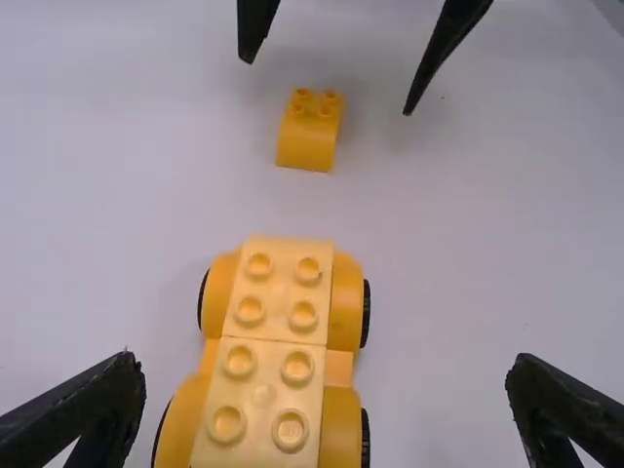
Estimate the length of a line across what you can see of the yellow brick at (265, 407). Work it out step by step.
Real span ≈ 3.1 cm
Edge pixels: (206, 402), (320, 412)
Apparent span = √((320 − 206)² + (412 − 402)²) = 114 px
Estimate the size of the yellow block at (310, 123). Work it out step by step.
Real span ≈ 4.5 cm
Edge pixels: (302, 169), (316, 94)
Apparent span = √((316 − 302)² + (169 − 94)²) = 76 px
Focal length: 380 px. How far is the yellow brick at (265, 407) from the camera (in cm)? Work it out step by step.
Distance from the camera = focal length × real span ÷ apparent span = 380 × 3.1 ÷ 114 = 10.3 cm
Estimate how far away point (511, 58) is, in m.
0.305
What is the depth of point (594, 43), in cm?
32.9
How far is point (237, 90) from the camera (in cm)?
25.8
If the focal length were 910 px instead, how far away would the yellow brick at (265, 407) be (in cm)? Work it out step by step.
Distance from the camera = focal length × real span ÷ apparent span = 910 × 3.1 ÷ 114 = 24.7 cm
